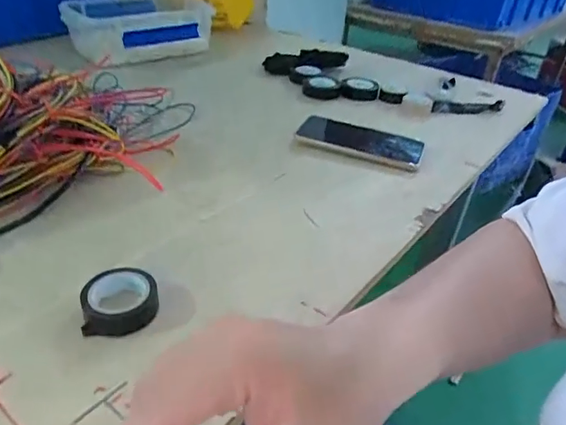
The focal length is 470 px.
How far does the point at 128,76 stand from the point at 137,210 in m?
0.43

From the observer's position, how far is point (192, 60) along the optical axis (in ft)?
3.10

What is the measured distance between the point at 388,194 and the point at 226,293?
0.22 metres

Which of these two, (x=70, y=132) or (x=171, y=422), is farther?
(x=70, y=132)

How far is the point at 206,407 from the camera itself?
17.5 centimetres

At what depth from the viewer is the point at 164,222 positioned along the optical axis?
465mm

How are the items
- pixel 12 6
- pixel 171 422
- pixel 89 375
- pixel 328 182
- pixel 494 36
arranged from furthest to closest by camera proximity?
pixel 494 36 → pixel 12 6 → pixel 328 182 → pixel 89 375 → pixel 171 422

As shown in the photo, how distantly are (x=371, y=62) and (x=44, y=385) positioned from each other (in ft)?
2.62

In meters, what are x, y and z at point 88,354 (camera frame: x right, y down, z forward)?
(-0.135, 0.098, 0.322)

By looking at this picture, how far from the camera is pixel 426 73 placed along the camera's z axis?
953 millimetres

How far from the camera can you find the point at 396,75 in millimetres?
892

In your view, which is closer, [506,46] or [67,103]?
[67,103]

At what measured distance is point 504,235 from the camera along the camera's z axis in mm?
337

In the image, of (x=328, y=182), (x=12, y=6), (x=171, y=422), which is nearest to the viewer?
(x=171, y=422)

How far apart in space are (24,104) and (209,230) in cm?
21.1

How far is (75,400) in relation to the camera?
0.963 feet

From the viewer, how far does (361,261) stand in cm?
45.0

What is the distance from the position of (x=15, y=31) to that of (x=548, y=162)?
2.11 metres

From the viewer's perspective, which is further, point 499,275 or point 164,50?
point 164,50

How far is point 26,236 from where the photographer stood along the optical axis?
41.1 cm

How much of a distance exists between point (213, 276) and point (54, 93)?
0.24 meters

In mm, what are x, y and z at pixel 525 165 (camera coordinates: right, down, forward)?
(1056, -206, 2124)

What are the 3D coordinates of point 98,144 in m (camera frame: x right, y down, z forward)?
(-0.198, -0.073, 0.499)
